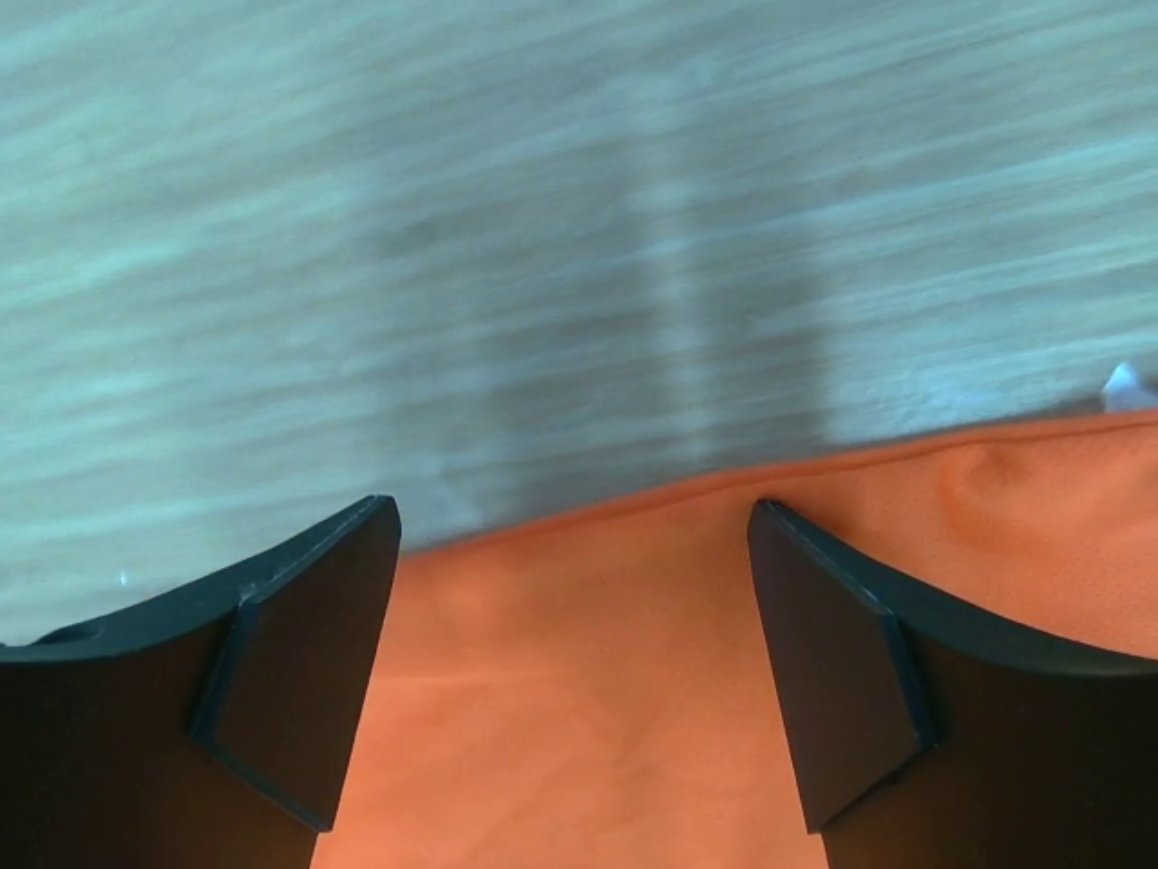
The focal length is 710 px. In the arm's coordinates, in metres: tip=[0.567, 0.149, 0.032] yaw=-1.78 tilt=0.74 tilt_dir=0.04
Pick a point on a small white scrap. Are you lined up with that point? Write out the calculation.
Small white scrap: pixel (1124, 393)
Spot straight below the gripper: (579, 506)
Gap right in the image ≈ 0.105 m
Gap up in the image ≈ 0.029 m
Image right, in the arm's axes = (cos(yaw), sin(yaw)) = (cos(-1.78), sin(-1.78)) = (-0.208, -0.978)
Image up, in the arm's axes = (-sin(yaw), cos(yaw)) = (0.978, -0.208)
Move = gap right × image right + gap up × image up = 0.105 × (-0.208, -0.978) + 0.029 × (0.978, -0.208) = (0.007, -0.109) m
Target = tip + move = (0.567, 0.149) + (0.007, -0.109) = (0.574, 0.040) m
Length of the move = √(0.007² + (-0.109)²) = 0.109 m
Lined up (within 0.02 m)? 0.109 ≥ 0.02, so no
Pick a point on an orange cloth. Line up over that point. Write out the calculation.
Orange cloth: pixel (572, 710)
Spot straight below the gripper: (579, 506)
Gap right in the image ≈ -0.002 m
Gap up in the image ≈ -0.052 m
Image right, in the arm's axes = (cos(yaw), sin(yaw)) = (cos(-1.78), sin(-1.78)) = (-0.208, -0.978)
Image up, in the arm's axes = (-sin(yaw), cos(yaw)) = (0.978, -0.208)
Move = gap right × image right + gap up × image up = -0.002 × (-0.208, -0.978) + (-0.052) × (0.978, -0.208) = (-0.050, 0.013) m
Target = tip + move = (0.567, 0.149) + (-0.050, 0.013) = (0.517, 0.162) m
Length of the move = √((-0.050)² + 0.013²) = 0.052 m
Lined up before the move (within 0.02 m)? 0.052 ≥ 0.02, so no
